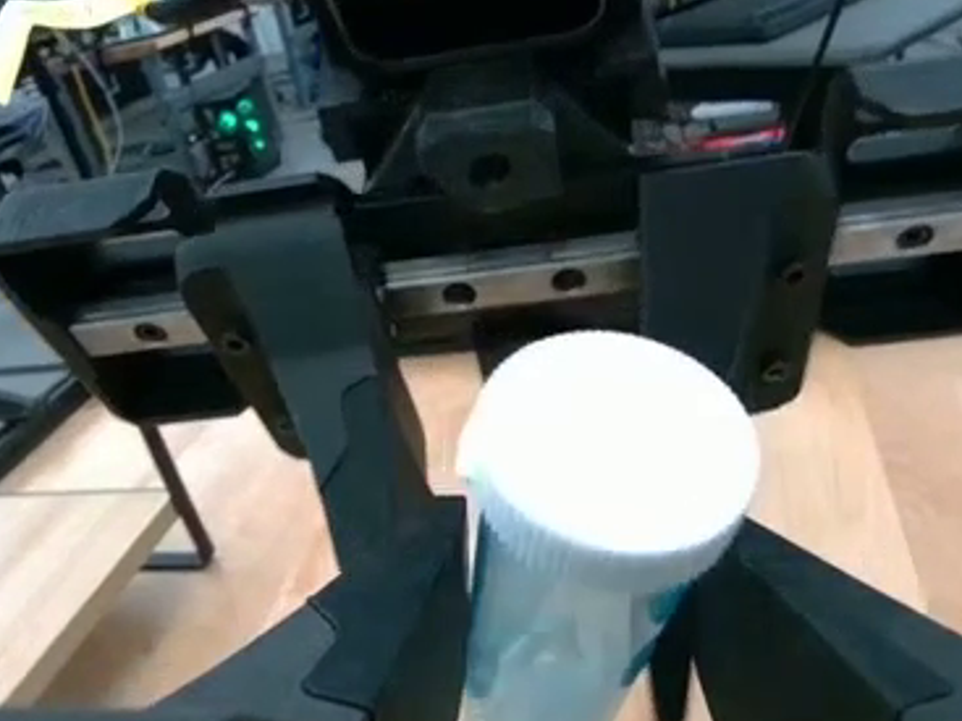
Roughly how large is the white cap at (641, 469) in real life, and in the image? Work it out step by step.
Actual size ≈ 2.6 cm
Edge pixels: (472, 413), (748, 505)
Apparent size = √((748 − 472)² + (505 − 413)²) = 291 px
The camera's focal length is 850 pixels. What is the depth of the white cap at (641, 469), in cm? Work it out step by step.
Distance = focal length × actual size / apparent size = 850 × 2.6 / 291 = 7.6 cm
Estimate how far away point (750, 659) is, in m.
0.084
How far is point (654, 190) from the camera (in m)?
0.127
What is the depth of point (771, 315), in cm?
14.2
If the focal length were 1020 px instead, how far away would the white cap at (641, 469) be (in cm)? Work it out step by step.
Distance = focal length × actual size / apparent size = 1020 × 2.6 / 291 = 9.1 cm
